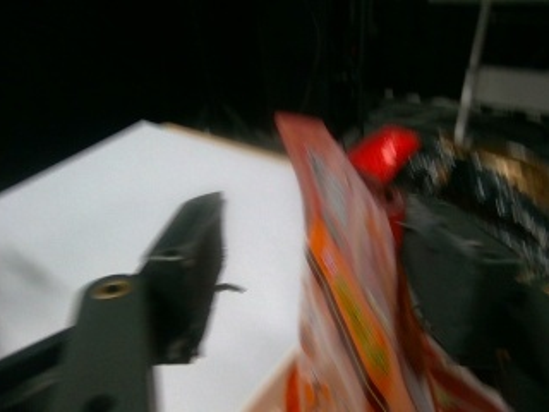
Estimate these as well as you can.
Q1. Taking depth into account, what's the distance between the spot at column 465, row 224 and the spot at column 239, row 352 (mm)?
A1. 310 mm

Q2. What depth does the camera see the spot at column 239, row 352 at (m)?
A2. 0.350 m

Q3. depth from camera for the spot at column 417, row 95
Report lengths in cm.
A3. 216.6 cm

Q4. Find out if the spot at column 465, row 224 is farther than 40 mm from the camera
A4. Yes

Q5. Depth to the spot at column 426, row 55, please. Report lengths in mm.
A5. 2008 mm

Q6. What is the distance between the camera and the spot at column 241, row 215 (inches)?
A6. 20.2 in

